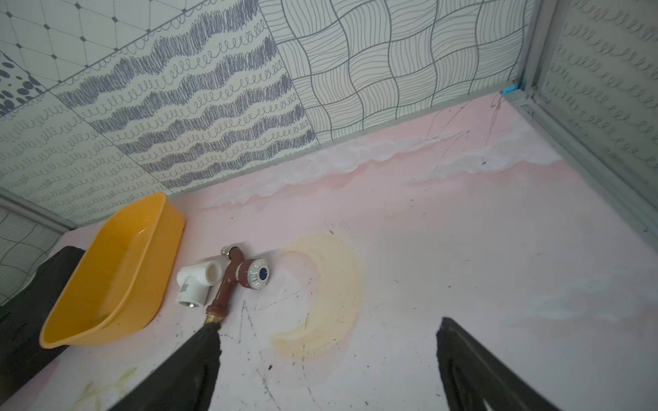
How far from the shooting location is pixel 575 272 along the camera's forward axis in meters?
0.221

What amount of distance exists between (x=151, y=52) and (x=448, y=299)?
1.765 ft

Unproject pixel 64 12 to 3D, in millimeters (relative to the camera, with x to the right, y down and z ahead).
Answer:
(-380, -254, 334)

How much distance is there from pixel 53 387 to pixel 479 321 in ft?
1.995

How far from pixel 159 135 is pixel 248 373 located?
0.458 meters

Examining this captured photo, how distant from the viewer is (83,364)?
363 mm

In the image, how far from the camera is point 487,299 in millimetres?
232

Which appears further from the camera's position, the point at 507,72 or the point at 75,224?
the point at 75,224

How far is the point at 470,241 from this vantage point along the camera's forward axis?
27.0 centimetres

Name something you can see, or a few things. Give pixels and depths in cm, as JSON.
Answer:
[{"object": "tap knob", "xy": [257, 273], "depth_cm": 31.0}, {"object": "white pipe fitting", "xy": [195, 281], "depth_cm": 33.6}]

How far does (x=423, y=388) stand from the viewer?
0.211m

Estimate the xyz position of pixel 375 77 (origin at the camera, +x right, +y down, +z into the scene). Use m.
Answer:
(0.089, -0.203, 0.410)

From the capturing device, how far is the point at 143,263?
13.97 inches

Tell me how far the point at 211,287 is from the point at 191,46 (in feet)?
1.165

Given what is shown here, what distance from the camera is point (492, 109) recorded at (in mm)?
373

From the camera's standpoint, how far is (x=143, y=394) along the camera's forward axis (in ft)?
0.200

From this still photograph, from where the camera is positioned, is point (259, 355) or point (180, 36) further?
point (180, 36)

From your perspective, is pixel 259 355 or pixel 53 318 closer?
pixel 259 355
